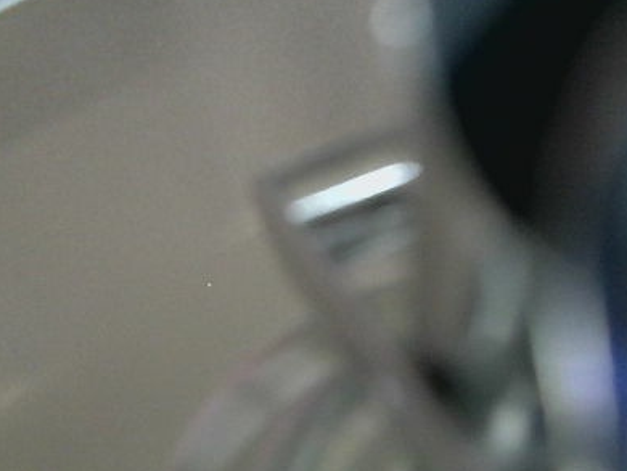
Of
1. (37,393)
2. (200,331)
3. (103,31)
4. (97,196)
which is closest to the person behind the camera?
(103,31)

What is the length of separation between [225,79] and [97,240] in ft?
0.221

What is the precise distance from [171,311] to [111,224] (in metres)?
0.044

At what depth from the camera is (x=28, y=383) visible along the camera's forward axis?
0.862 ft

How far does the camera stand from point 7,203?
23.0cm

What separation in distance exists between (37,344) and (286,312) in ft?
0.316

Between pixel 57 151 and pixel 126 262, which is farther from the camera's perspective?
pixel 126 262

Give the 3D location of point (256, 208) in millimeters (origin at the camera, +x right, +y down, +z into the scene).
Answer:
(-21, -10, 275)

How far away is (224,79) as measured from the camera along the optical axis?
0.803 feet

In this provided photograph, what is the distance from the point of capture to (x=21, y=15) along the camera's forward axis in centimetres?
20.8

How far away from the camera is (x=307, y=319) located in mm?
313

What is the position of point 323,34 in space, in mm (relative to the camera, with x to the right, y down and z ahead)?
(4, -67, 254)

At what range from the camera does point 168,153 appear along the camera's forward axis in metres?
0.247

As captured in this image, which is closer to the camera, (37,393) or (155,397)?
(37,393)

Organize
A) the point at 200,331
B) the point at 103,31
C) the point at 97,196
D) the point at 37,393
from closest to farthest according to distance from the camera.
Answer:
the point at 103,31
the point at 97,196
the point at 37,393
the point at 200,331

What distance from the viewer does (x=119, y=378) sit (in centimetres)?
28.1

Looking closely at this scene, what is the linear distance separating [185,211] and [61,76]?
0.061m

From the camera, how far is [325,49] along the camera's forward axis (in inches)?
10.11

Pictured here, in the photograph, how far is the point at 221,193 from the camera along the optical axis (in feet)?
0.868

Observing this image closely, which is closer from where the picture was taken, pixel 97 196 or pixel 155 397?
pixel 97 196

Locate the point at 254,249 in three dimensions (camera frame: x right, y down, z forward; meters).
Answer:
(-0.022, 0.006, 0.283)

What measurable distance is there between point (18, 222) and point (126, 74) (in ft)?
0.184

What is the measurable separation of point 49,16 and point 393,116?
0.127 metres
